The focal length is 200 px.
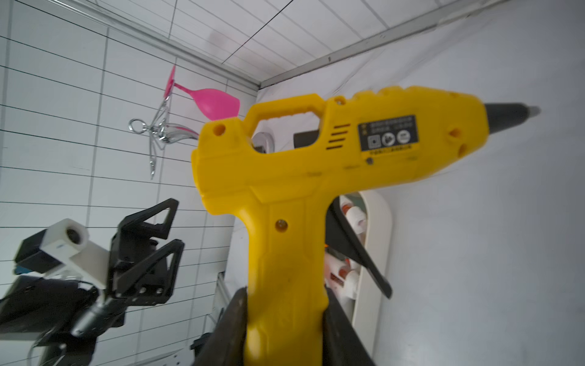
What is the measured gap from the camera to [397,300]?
11.17 inches

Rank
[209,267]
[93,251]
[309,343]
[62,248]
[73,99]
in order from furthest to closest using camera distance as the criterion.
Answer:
[209,267]
[73,99]
[93,251]
[62,248]
[309,343]

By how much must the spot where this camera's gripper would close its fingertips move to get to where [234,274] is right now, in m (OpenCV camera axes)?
(-0.187, 0.263, 0.663)

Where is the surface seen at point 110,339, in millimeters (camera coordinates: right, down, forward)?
(-594, 499, 697)

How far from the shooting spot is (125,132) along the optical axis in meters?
0.63

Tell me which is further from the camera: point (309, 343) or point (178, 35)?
point (178, 35)

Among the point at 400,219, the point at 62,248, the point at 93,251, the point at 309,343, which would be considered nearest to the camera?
the point at 309,343

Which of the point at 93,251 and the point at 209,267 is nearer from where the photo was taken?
the point at 93,251

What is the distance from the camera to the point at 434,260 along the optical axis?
255mm

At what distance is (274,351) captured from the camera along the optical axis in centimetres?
6.9

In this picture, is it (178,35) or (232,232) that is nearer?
(178,35)

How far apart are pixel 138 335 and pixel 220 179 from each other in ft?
3.24

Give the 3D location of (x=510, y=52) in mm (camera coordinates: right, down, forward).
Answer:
(247, -133, 224)

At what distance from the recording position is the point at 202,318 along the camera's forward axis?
2.828ft

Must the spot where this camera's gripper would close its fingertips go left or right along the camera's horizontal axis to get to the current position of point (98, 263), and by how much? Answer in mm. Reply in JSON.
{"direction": "left", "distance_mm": 207}

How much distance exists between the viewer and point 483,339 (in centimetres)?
21.4

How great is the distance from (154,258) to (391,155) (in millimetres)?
252

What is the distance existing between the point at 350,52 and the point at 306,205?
1.480 feet

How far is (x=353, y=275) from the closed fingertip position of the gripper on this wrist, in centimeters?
21.6

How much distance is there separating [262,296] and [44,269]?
275 mm

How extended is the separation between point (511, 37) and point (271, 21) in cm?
37.5

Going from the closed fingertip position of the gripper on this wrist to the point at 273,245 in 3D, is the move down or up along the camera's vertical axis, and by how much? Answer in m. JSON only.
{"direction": "up", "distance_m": 0.030}

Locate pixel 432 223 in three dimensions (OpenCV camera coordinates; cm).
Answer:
(18.9, 4.9, 26.2)

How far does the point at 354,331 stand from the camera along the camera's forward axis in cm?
6.8

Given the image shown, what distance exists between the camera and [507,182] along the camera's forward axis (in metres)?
0.21

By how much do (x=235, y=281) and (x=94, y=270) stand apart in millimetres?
579

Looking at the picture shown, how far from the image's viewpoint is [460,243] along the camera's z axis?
23.7 cm
